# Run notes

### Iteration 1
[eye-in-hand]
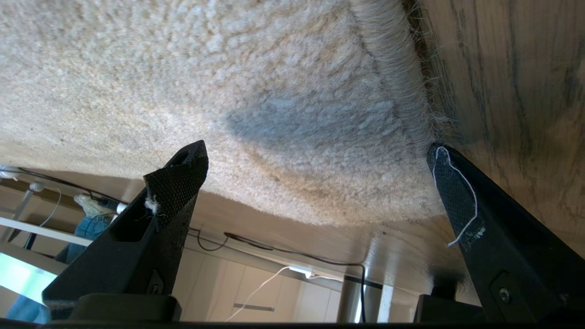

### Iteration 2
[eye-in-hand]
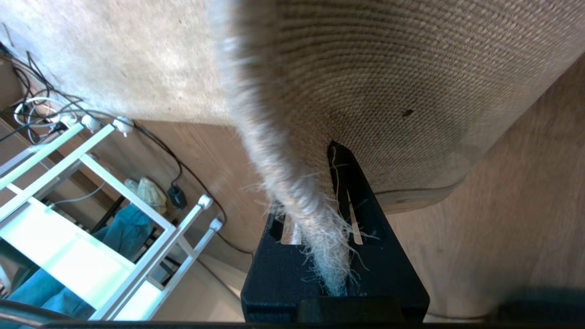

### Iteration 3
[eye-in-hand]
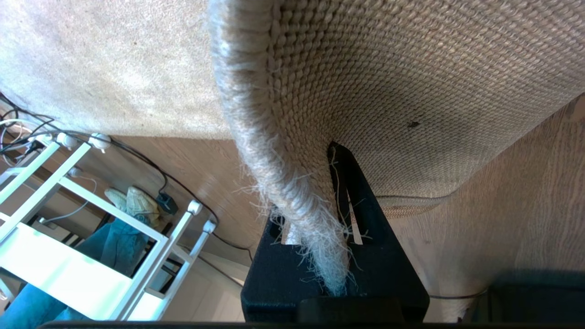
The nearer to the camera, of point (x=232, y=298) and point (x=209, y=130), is point (x=209, y=130).
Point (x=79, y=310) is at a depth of 0.982 m.
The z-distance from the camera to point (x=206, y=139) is 0.619 m.
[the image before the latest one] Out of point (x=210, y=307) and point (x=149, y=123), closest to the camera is point (x=149, y=123).
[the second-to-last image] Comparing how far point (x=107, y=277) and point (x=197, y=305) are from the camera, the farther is point (x=197, y=305).
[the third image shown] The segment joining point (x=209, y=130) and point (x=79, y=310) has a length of 0.882 m.
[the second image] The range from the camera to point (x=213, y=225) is 1.138 m.
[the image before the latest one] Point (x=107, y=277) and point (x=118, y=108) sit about 0.542 m from each other.
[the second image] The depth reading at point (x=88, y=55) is 0.691 m.
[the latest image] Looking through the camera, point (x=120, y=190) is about 1.363 m away.
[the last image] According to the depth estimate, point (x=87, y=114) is 0.748 m from the camera.
